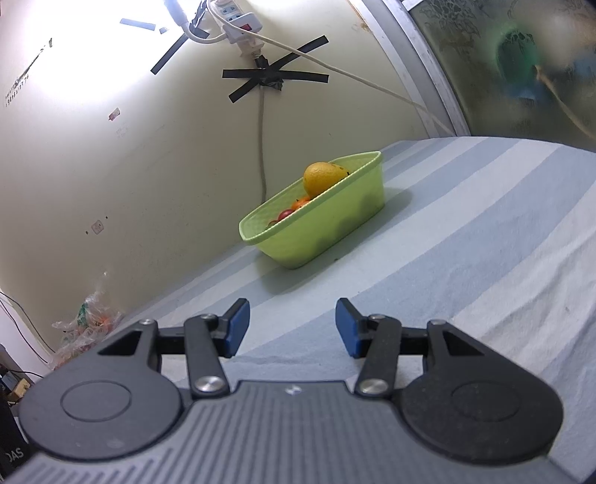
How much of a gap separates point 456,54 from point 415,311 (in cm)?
45.8

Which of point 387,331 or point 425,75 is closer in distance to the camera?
point 387,331

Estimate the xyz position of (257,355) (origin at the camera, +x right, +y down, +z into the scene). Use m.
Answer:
(-0.026, 0.082, 0.192)

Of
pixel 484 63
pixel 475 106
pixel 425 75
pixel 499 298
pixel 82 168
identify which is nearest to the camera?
pixel 499 298

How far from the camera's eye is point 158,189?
51.9 centimetres

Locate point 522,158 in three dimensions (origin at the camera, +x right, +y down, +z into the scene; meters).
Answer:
(0.215, -0.079, 0.185)

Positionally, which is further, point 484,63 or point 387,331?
point 484,63

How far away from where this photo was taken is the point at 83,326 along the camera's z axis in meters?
0.534

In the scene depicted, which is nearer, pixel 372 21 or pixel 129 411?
pixel 129 411

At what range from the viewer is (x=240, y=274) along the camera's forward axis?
37.2cm

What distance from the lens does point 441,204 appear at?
0.705 ft

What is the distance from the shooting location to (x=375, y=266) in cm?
20.4

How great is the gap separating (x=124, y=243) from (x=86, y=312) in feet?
0.736

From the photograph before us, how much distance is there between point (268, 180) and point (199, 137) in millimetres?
160

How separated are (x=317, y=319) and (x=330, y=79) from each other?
46.6 centimetres

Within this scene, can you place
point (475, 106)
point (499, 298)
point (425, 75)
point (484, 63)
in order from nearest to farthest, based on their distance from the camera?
point (499, 298)
point (484, 63)
point (475, 106)
point (425, 75)

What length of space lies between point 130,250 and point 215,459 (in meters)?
0.628

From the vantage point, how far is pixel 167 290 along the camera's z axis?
560 mm

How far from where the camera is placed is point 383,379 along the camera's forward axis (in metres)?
0.059

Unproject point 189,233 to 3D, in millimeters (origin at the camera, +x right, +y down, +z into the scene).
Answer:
(-214, -21, 555)

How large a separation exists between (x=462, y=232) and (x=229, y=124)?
455 millimetres

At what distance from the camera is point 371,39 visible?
0.439 metres

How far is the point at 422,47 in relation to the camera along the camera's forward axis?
380mm
